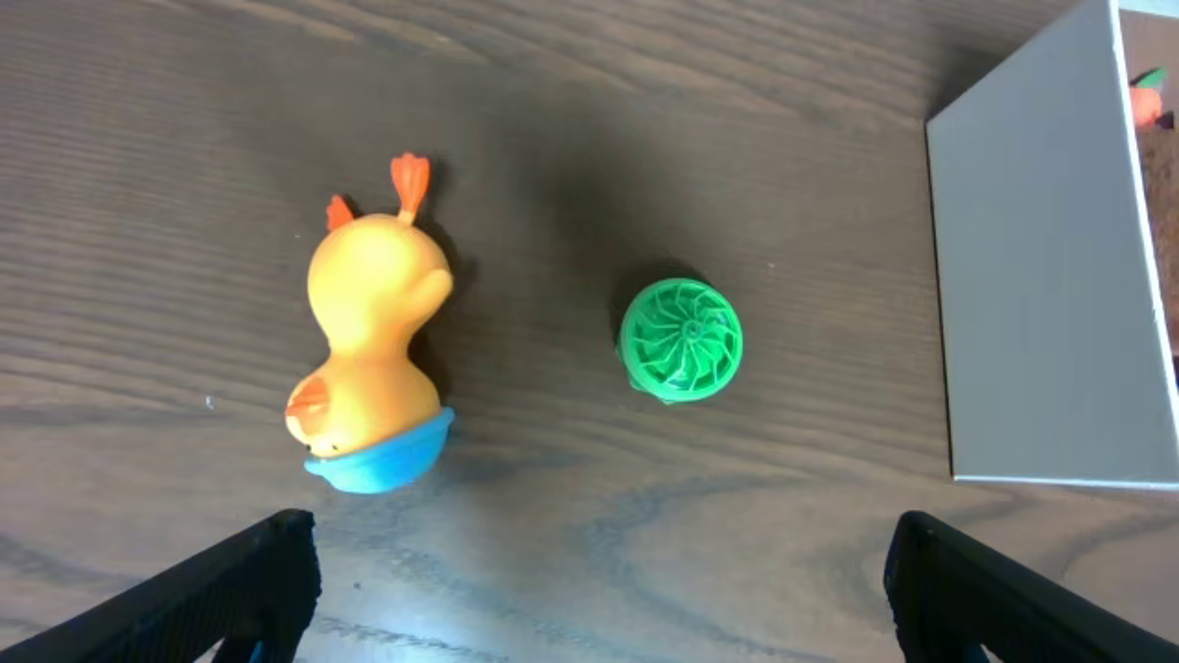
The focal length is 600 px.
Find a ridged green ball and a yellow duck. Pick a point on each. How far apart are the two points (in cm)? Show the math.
Ridged green ball: at (682, 339), depth ≈ 24.3 cm
Yellow duck: at (369, 360), depth ≈ 21.2 cm
Offset in the image plane ≈ 11.6 cm
Depth offset = 24.3 − 21.2 = 3.1 cm
Straight-line distance = √(offset in the image plane² + depth offset²) = √(11.6² + 3.1²) = 12.0 cm
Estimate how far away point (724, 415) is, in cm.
27.0
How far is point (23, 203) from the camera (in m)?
0.245
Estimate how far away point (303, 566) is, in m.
0.093
